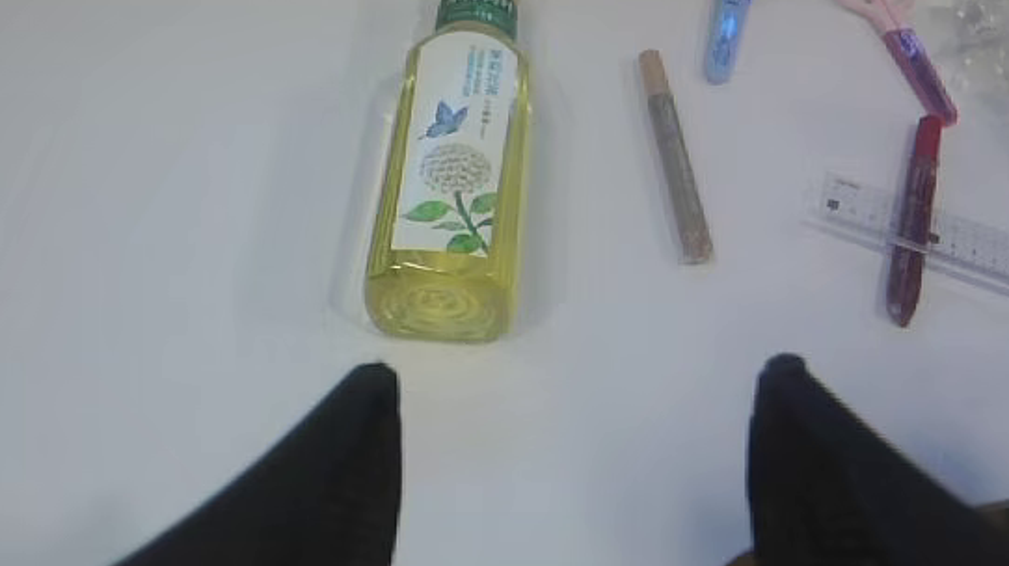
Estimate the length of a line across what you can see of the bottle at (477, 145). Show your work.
Actual span ≈ 5.6 cm
Opposite edges: (394, 138), (526, 150)
Span in pixels = √((526 - 394)² + (150 - 138)²) = 133 px
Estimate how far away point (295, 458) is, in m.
0.092
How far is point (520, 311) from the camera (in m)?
0.403
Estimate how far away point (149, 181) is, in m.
0.417
